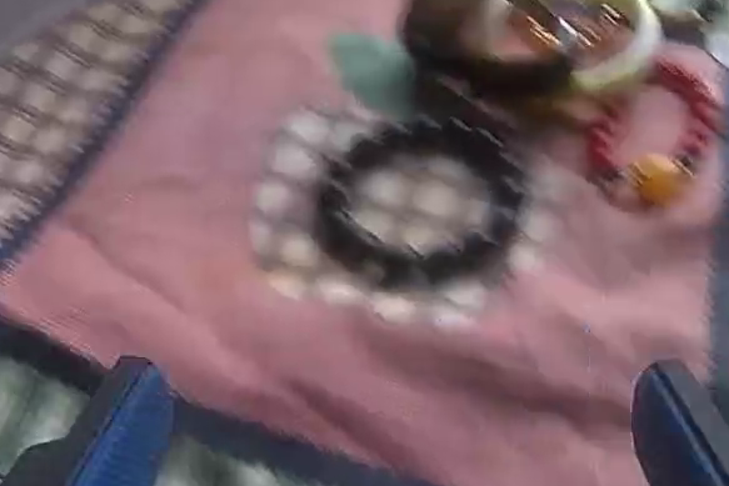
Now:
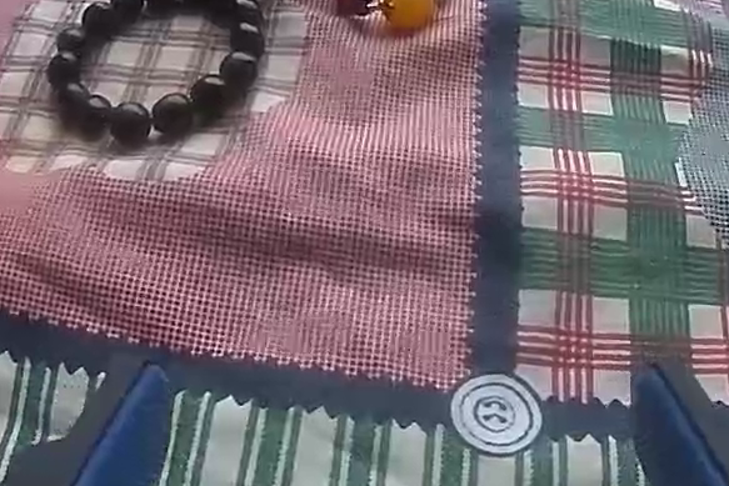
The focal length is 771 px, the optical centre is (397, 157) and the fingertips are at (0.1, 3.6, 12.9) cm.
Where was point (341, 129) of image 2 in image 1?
[593, 296]
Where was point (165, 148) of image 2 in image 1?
[429, 290]
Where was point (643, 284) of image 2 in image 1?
out of view
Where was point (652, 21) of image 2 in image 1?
out of view
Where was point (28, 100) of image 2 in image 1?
[288, 218]
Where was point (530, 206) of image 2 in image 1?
out of view
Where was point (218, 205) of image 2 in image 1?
[483, 356]
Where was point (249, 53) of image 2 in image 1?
[511, 208]
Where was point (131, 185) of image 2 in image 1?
[400, 325]
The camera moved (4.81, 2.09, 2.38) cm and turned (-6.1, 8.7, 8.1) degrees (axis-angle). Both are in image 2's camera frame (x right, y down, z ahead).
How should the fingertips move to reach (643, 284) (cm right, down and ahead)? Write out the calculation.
Match in image 1: out of view, so can't triangulate
Estimated depth: about 21.1 cm
Right of the camera: about 7.0 cm
Down from the camera: about 3.6 cm
From the fingertips = (right, down, depth) - fingertips = (7.0, 3.6, 21.1) - (0.1, 3.6, 12.9) = (6.9, 0.0, 8.2) cm
Between the fingers? no
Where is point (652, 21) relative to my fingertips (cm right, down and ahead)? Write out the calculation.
Match in image 1: out of view, so can't triangulate
Estimated depth: about 26.5 cm
Right of the camera: about 9.2 cm
Down from the camera: about -4.9 cm
From the fingertips = (right, down, depth) - fingertips = (9.2, -4.9, 26.5) - (0.1, 3.6, 12.9) = (9.1, -8.5, 13.6) cm
Between the fingers? no
